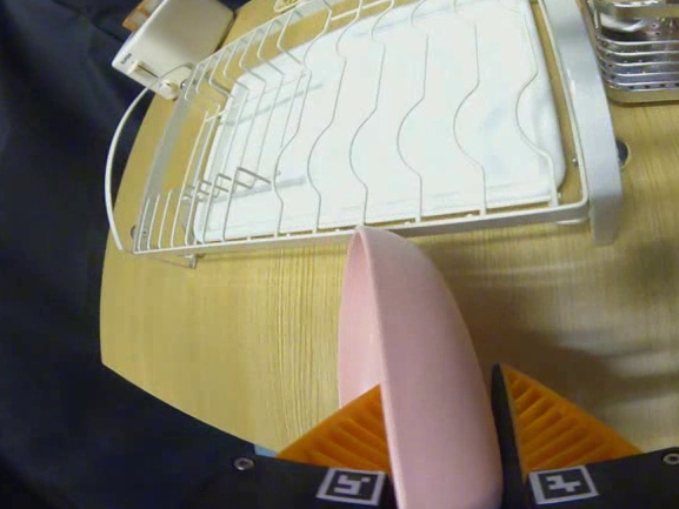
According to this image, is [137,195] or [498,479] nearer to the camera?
[498,479]

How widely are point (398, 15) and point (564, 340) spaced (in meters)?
0.334

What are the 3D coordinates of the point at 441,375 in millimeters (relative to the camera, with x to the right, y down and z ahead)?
(24, 36, 93)

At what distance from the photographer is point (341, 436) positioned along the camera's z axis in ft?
0.332

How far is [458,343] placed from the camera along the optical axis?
0.104 meters

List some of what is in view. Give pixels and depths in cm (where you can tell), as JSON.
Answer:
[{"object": "metal wire basket", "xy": [647, 19]}, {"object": "white wire dish rack", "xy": [386, 120]}, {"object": "pink plate", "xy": [415, 389], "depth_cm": 8.8}, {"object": "beige box", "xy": [174, 38], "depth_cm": 46.8}]

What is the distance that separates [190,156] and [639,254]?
48.5 centimetres

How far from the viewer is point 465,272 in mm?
206

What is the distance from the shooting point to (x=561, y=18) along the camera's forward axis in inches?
3.19

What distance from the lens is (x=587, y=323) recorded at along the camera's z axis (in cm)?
15.8

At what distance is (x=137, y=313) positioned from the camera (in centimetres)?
48.6

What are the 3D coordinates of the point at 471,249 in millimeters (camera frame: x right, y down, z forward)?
(73, -2, 206)

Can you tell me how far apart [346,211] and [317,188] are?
0.041 m

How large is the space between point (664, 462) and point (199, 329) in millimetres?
383

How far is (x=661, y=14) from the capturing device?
0.274ft

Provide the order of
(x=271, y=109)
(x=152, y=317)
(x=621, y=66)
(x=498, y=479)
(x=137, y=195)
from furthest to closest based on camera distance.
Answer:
(x=137, y=195) → (x=152, y=317) → (x=271, y=109) → (x=621, y=66) → (x=498, y=479)

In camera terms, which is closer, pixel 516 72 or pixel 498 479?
pixel 498 479

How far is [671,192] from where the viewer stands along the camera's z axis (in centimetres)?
13.8
